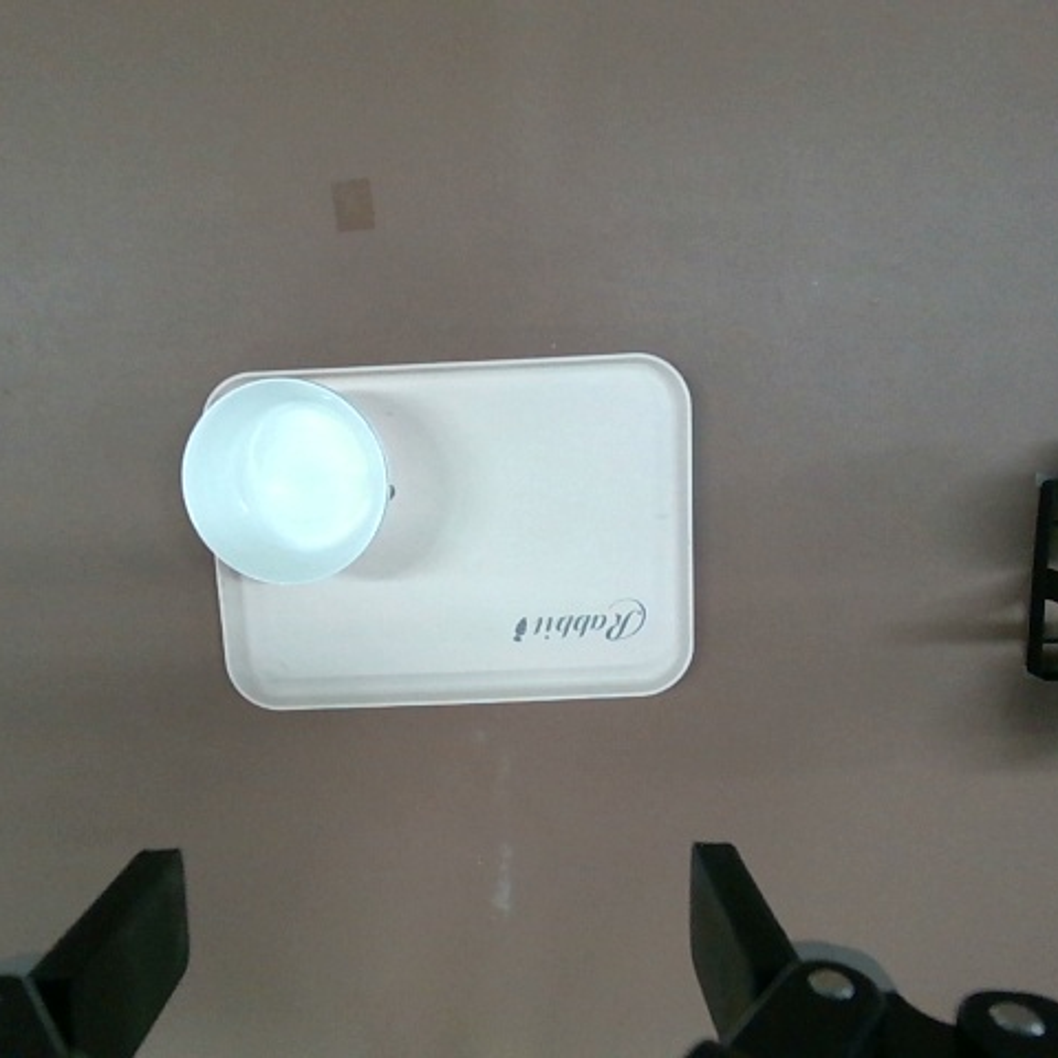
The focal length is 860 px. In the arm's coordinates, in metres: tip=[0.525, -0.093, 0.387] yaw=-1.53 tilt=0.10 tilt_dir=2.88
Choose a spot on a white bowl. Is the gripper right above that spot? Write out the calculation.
White bowl: at (285, 461)
Where the gripper would land: (498, 524)
Gap right in the picture ≈ -0.131 m
Gap up in the picture ≈ 0.044 m
Picture right, in the arm's axes = (cos(yaw), sin(yaw)) = (cos(-1.53), sin(-1.53)) = (0.041, -0.999)
Picture up, in the arm's axes = (-sin(yaw), cos(yaw)) = (0.999, 0.041)
Move = gap right × picture right + gap up × picture up = -0.131 × (0.041, -0.999) + 0.044 × (0.999, 0.041) = (0.039, 0.133) m
New position = tip + move = (0.525, -0.093) + (0.039, 0.133) = (0.564, 0.040) m
Length of the move = √(0.039² + 0.133²) = 0.139 m
Lined up (within 0.02 m)? 0.139 ≥ 0.02, so no
